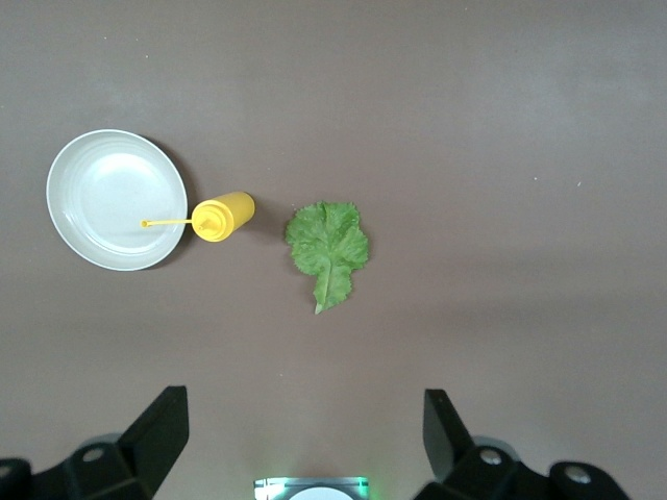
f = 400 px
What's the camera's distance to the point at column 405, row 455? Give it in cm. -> Approximately 68.0 cm
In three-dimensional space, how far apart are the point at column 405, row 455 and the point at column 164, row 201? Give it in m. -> Approximately 0.565 m
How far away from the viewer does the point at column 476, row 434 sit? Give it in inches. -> Approximately 26.4 in
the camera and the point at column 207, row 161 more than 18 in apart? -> Yes
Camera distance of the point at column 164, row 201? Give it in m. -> Approximately 0.581 m
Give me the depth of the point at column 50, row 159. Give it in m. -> Approximately 0.574 m
